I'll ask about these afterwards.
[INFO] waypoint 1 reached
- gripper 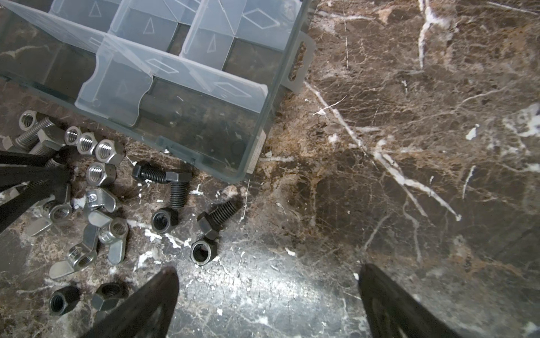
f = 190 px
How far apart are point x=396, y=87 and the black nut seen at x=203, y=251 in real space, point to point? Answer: 23.1 cm
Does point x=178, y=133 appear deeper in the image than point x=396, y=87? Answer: yes
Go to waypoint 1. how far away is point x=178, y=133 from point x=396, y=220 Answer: 22.2 cm
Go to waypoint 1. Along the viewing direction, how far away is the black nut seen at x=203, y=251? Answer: 18.2 cm
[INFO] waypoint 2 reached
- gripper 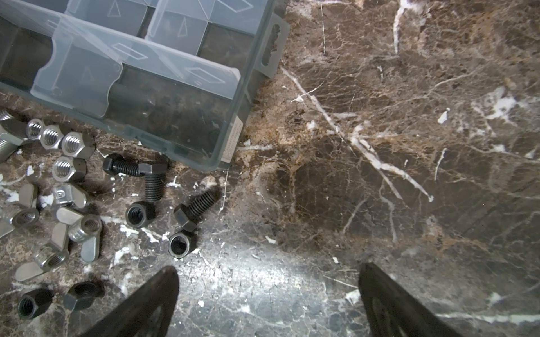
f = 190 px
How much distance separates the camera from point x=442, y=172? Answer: 16.1 cm
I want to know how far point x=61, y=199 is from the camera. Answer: 17.7 cm
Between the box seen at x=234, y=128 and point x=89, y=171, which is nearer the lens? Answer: the box seen at x=234, y=128
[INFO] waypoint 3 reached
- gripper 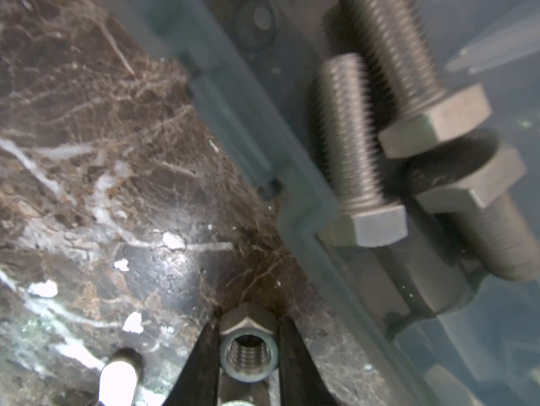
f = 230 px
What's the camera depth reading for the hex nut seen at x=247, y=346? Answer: 9.6 cm
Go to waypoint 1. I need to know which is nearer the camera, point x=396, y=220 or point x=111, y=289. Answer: point x=396, y=220
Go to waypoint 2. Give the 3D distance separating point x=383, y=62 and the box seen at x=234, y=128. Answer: 14.9 cm
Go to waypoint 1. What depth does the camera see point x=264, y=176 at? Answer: 18.3 cm
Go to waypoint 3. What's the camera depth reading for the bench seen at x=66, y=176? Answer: 7.9 cm
